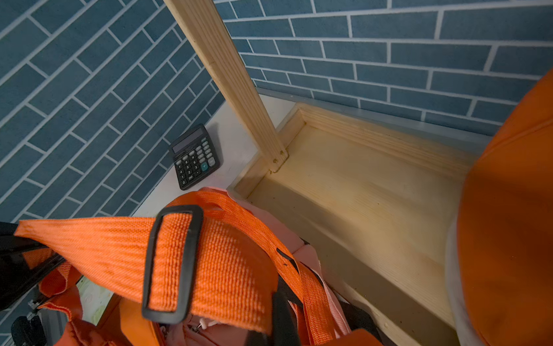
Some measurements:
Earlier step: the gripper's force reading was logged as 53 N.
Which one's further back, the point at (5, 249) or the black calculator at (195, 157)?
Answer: the black calculator at (195, 157)
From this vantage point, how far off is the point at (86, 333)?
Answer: 228 mm
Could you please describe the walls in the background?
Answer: The walls are covered in a brick-style tile pattern with pale lines between the tiles.
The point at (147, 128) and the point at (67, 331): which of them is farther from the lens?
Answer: the point at (147, 128)
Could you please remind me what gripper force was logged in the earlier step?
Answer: The gripper force logged earlier was 53 N.
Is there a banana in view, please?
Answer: No, there isn't.
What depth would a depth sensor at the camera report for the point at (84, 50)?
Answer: 449 mm
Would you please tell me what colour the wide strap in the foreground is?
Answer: The wide strap is orange.
